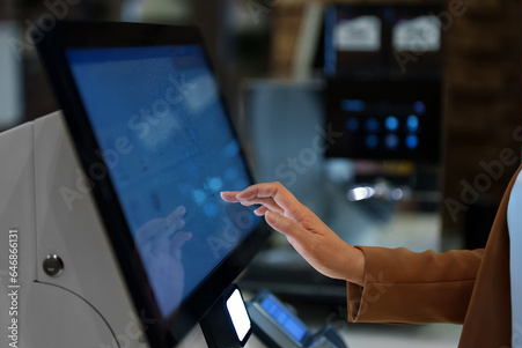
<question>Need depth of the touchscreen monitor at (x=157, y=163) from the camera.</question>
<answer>Roughly 1.075 m.</answer>
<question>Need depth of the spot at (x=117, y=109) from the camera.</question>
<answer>Roughly 1.015 m.</answer>
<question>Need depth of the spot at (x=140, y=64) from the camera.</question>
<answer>Roughly 1.098 m.</answer>
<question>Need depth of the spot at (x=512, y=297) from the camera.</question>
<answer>Roughly 1.238 m.</answer>
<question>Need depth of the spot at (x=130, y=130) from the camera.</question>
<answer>Roughly 1.032 m.</answer>
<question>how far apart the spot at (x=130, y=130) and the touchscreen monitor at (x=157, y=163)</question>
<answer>~0.061 m</answer>
